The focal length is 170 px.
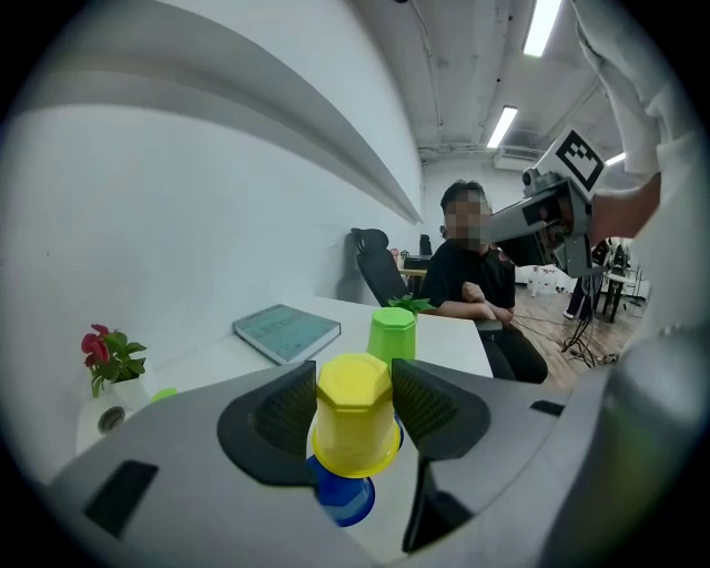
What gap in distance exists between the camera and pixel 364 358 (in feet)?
0.321

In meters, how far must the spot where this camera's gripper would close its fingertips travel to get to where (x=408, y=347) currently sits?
0.068

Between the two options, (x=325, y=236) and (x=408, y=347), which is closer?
(x=408, y=347)

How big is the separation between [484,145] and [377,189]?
355.2 centimetres

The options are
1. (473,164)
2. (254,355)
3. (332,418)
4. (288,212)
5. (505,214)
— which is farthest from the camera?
(473,164)

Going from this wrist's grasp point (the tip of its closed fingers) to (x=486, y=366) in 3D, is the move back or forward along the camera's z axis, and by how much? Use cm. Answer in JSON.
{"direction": "forward", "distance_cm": 15.2}

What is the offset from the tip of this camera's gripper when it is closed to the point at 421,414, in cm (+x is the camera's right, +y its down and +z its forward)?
(2.3, 0.9, -4.7)

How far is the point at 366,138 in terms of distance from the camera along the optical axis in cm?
67.1

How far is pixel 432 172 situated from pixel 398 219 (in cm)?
291.8

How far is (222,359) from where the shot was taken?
0.288m

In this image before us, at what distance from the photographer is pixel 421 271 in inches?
55.21

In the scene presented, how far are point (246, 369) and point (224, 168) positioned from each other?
1.583 feet

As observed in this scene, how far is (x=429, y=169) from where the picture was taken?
3.665 meters

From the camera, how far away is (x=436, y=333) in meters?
0.400

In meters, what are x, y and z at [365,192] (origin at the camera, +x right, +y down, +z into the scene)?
(0.076, -0.619, 1.090)

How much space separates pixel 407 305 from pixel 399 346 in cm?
25.5

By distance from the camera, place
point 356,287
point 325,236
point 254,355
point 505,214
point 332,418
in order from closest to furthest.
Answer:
point 332,418 < point 505,214 < point 254,355 < point 325,236 < point 356,287

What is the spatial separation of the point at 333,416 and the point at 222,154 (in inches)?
22.03

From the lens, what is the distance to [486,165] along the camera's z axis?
119.08 inches

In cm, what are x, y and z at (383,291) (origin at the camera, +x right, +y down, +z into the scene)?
(12.7, 4.6, 73.6)

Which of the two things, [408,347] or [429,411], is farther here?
[408,347]

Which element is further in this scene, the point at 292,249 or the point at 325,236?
the point at 325,236

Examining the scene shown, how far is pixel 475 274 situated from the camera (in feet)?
1.905

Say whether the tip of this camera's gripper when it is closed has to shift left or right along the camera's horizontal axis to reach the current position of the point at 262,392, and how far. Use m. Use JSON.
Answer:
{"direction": "left", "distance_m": 0.043}

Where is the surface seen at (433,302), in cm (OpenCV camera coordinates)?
(30.0, 8.2, 60.4)

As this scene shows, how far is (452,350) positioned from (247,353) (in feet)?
1.502

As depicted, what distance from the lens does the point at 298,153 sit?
20.81 inches
